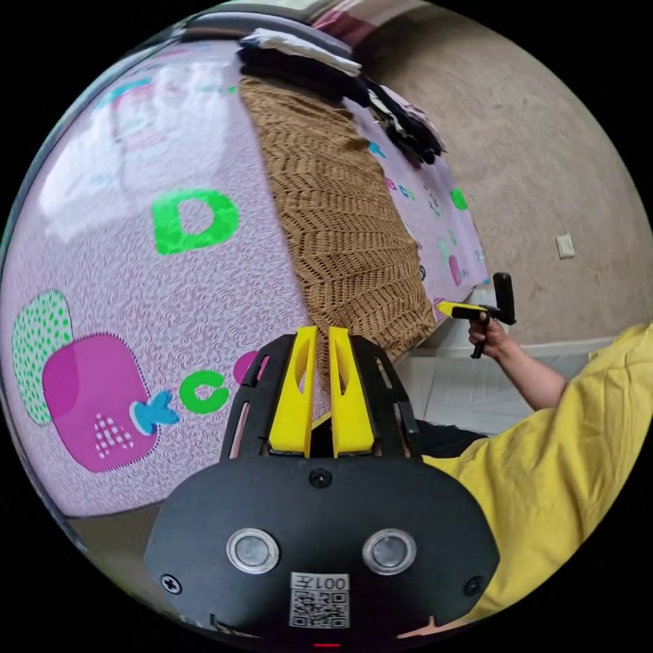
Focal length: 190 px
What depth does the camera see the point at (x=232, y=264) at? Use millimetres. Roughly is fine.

196 millimeters

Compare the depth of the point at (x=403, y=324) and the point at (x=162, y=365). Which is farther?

The point at (x=403, y=324)

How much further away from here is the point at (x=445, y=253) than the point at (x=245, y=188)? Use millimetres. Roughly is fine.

422 millimeters

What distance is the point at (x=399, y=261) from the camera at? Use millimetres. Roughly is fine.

366 millimeters

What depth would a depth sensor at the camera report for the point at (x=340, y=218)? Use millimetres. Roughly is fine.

273 millimeters

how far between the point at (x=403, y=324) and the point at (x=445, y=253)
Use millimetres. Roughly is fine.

514 millimeters

